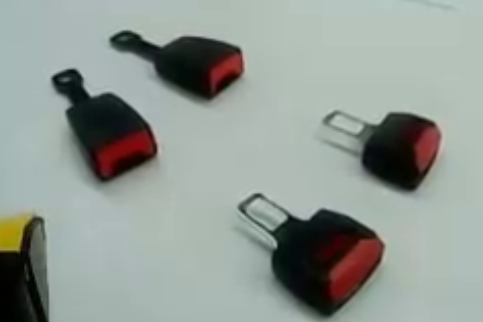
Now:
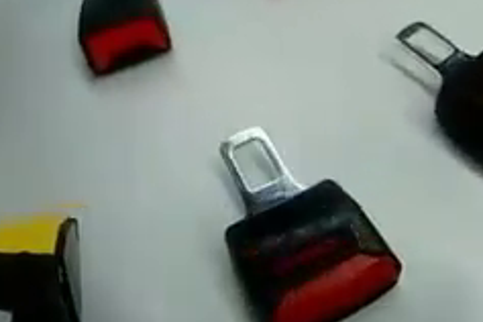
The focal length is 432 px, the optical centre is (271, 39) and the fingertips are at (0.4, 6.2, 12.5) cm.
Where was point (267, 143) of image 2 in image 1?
[268, 198]
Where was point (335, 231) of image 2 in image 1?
[343, 230]
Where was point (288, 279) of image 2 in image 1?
[327, 264]
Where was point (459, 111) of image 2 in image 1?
[380, 155]
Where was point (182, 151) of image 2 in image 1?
[201, 223]
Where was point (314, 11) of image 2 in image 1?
[252, 113]
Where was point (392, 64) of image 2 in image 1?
[322, 141]
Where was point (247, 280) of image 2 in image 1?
[293, 281]
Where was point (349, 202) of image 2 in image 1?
[342, 216]
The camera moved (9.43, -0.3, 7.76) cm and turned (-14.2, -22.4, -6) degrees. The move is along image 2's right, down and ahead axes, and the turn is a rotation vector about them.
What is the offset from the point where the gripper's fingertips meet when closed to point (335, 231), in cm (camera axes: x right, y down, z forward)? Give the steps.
Same point in image 1: (343, 230)
Lens distortion: significant, but it mostly cancels in the depth
With the camera's turn undone = (343, 230) rotated by (14.2, 22.4, 6) degrees = (507, 145)
Disparity in x = 507 − 335 = 172 px
Pixels from centre = 507 − 271 = 236 px
Depth = (focal length × move right − pixels from centre × move ahead) ÷ disparity = (432 × 9.43 − 236 × 7.76) ÷ 172 = (4073.76 − 1831.36) ÷ 172 = 2242.4 ÷ 172 = 13.0 cm
Right of the camera ≈ 2.1 cm
Down from the camera ≈ 6.3 cm
Offset = (right, down, depth) − fingertips = (2.1, 6.3, 13.0) − (0.4, 6.2, 12.5) = (1.7, 0.1, 0.5) cm
Between the fingers? yes
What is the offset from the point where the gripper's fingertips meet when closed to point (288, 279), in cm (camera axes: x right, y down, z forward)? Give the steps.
Same point in image 1: (327, 264)
Lens distortion: significant, but it mostly cancels in the depth
With the camera's turn undone = (327, 264) rotated by (14.2, 22.4, 6) degrees = (482, 172)
Disparity in x = 482 − 288 = 194 px
Pixels from centre = 482 − 271 = 211 px
Depth = (focal length × move right − pixels from centre × move ahead) ÷ disparity = (432 × 9.43 − 211 × 7.76) ÷ 194 = (4073.76 − 1637.36) ÷ 194 = 2436.4 ÷ 194 = 12.6 cm
Right of the camera ≈ 0.5 cm
Down from the camera ≈ 7.9 cm
Offset = (right, down, depth) − fingertips = (0.5, 7.9, 12.6) − (0.4, 6.2, 12.5) = (0.1, 1.7, 0.1) cm
Between the fingers? maybe
